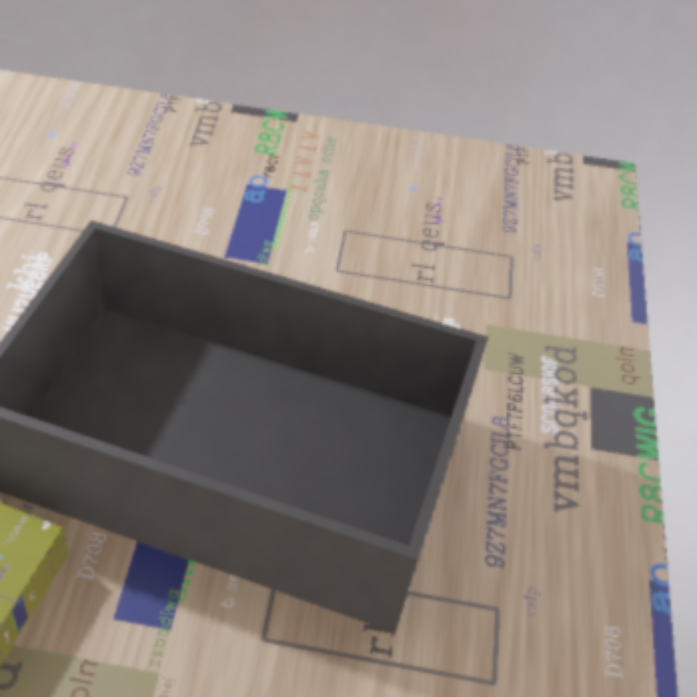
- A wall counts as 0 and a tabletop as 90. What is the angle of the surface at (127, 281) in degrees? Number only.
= 0
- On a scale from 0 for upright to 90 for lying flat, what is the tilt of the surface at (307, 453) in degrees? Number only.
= 90
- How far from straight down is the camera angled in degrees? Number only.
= 42
